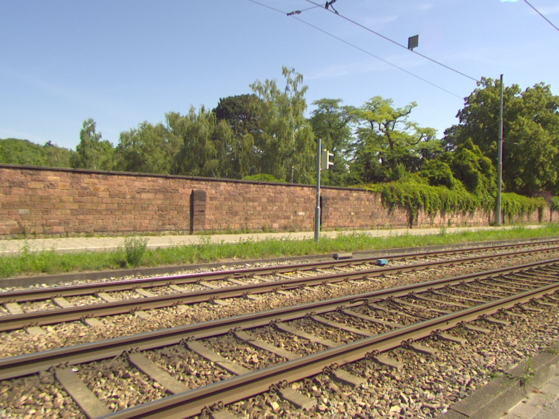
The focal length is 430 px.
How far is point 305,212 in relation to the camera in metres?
19.7

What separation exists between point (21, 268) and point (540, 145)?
164 feet

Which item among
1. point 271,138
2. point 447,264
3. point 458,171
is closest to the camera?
point 447,264

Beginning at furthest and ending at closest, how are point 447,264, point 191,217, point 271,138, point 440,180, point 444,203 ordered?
point 271,138, point 440,180, point 444,203, point 191,217, point 447,264

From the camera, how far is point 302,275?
30.9ft

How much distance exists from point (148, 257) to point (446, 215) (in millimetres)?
24115

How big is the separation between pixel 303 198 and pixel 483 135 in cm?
3895

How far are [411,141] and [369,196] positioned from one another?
1083 inches

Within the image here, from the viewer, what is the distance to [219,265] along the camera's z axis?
9.59 m

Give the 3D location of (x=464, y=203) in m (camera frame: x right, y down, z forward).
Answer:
(12.77, -0.37, 30.22)

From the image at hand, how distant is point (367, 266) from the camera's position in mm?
11049

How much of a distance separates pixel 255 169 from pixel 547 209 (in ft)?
100

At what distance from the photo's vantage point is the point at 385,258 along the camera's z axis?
12424mm

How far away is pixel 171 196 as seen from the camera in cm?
1526

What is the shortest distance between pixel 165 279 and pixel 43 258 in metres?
2.25

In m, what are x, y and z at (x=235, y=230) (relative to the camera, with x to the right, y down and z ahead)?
(-1.75, 0.80, 17.05)

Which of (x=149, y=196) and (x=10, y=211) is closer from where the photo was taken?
(x=10, y=211)

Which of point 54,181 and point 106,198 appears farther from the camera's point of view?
point 106,198

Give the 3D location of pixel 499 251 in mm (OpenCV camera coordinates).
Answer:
(8172, 1511, 16217)

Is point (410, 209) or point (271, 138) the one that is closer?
point (410, 209)

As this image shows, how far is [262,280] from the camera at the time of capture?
28.4 feet

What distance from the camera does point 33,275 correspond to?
23.7ft

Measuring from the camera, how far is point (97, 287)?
23.0ft
